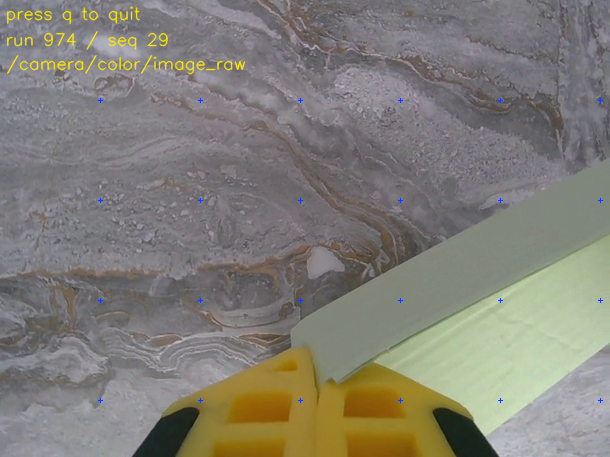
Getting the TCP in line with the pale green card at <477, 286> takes 3.6 cm right and 2.4 cm up.
